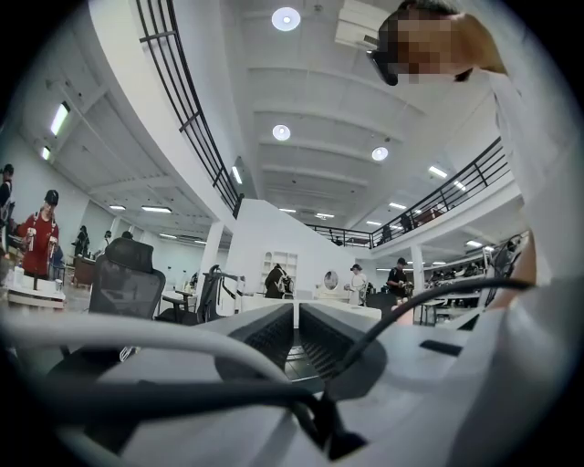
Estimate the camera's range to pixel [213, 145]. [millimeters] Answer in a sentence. Along the camera's viewing axis, pixel [213, 145] is 2643mm out.
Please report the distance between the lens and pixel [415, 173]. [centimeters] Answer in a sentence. From where the picture was taken, pixel [415, 173] is about 474.3cm away.
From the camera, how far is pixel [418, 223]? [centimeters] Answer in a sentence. Pixel [418, 223] has a depth from the camera of 395.2cm.
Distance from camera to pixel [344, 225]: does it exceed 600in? No
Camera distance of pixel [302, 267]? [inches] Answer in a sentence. The depth of pixel [302, 267] is 157.8in.
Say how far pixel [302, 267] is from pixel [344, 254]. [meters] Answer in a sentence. Measured point to point, pixel [302, 267] and pixel [344, 254] are 1.513m apart.
